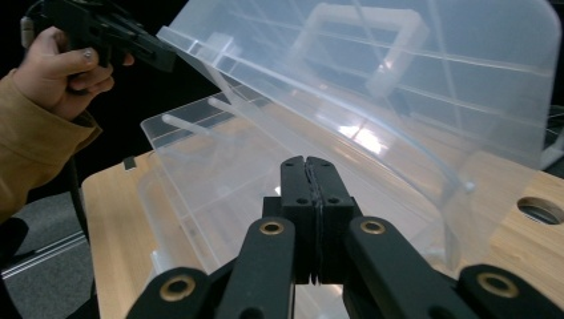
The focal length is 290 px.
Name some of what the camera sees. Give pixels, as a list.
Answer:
- lid (399, 100)

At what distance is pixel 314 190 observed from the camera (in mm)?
93

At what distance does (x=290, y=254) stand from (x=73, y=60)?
0.361m

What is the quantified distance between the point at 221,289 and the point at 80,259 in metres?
1.369

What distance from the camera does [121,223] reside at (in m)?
0.444

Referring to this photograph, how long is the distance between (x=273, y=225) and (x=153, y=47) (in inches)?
12.21

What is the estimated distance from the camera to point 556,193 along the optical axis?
396 millimetres

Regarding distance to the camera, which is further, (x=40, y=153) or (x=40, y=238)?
(x=40, y=238)

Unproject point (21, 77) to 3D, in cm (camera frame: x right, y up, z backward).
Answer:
(-28.8, 9.1, -31.8)

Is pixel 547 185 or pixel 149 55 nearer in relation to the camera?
pixel 149 55

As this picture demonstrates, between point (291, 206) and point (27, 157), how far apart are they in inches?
16.13

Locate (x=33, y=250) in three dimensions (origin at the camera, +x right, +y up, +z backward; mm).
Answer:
(-1021, -377, -1184)

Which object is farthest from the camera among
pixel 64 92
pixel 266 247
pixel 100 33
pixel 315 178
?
pixel 64 92

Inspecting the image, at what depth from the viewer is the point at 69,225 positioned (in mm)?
1290

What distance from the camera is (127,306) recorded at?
0.337 m

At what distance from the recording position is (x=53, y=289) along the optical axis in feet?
3.391

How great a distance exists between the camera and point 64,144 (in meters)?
0.364

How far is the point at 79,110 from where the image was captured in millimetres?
370
